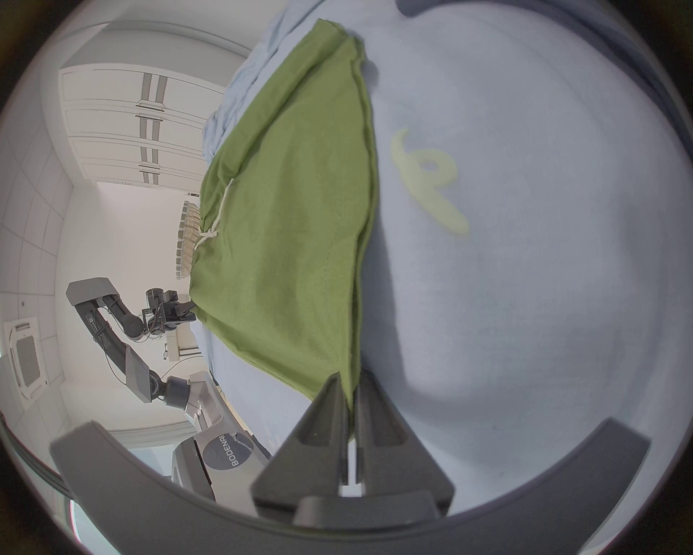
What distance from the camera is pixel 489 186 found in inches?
1.96

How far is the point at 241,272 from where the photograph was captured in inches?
6.32

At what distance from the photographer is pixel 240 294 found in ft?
0.52

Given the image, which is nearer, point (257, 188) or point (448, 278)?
point (448, 278)

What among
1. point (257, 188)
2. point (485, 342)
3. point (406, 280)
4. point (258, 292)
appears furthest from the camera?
point (257, 188)

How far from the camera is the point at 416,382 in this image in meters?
0.07

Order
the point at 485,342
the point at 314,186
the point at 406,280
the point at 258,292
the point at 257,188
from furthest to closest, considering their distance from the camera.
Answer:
the point at 257,188 → the point at 258,292 → the point at 314,186 → the point at 406,280 → the point at 485,342

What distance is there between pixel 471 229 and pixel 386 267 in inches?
1.49

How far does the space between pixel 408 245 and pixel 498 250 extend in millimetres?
33

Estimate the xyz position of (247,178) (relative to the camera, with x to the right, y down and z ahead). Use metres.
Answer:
(-0.107, -0.108, 0.175)

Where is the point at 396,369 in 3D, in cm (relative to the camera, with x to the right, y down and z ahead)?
(2.3, 4.2, 7.8)

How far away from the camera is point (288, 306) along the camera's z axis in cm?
11.6

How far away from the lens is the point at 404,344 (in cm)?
7.5

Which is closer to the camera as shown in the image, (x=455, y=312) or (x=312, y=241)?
(x=455, y=312)

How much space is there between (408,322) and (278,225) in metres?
0.10

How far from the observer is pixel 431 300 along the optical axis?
0.07 m

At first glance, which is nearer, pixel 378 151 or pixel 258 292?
pixel 378 151

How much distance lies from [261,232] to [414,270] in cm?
11.7

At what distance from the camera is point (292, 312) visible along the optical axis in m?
0.11

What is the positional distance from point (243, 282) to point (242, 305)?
0.02m

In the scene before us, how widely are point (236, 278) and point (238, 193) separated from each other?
0.10 m

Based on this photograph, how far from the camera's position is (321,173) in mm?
103

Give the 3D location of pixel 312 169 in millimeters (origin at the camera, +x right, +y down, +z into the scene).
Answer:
(-21, -68, 107)
